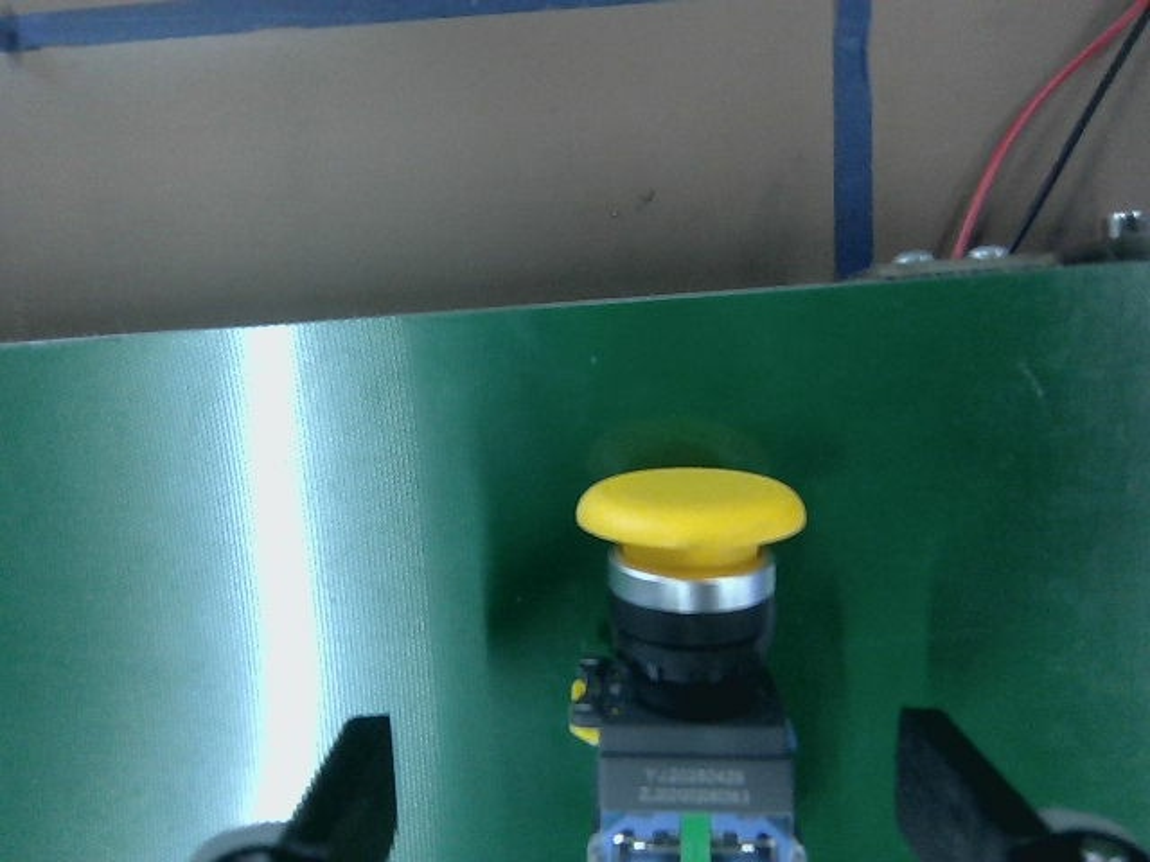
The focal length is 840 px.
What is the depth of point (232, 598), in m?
0.178
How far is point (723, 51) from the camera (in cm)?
22.5
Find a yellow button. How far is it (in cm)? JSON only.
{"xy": [680, 521], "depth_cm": 14.7}
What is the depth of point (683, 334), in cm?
16.3
